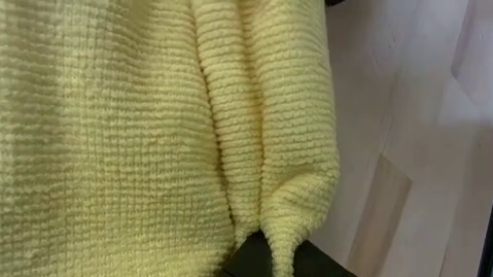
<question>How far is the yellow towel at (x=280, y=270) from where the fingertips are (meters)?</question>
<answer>My estimate: 0.024 m.</answer>
